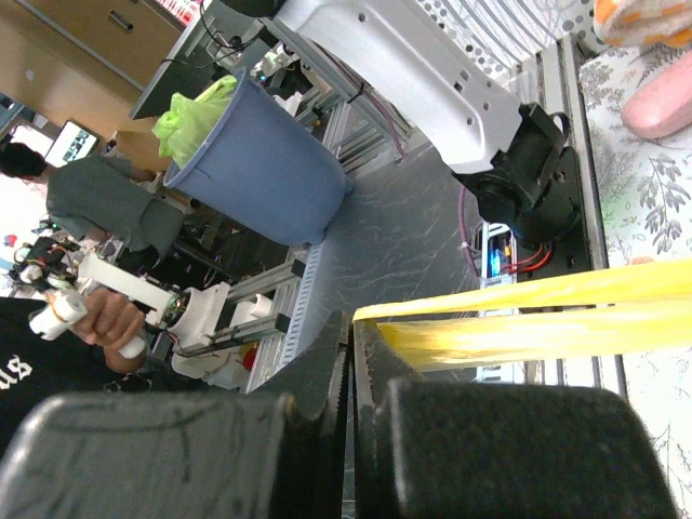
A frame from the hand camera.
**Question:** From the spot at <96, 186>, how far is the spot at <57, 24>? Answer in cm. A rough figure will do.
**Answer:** 106 centimeters.

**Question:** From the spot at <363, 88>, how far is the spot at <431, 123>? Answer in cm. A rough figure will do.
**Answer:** 43 centimeters.

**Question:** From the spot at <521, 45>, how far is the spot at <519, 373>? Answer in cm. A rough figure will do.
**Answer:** 50 centimeters.

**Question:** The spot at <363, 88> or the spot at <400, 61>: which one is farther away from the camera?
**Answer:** The spot at <363, 88>.

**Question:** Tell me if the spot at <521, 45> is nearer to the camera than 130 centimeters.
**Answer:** Yep.

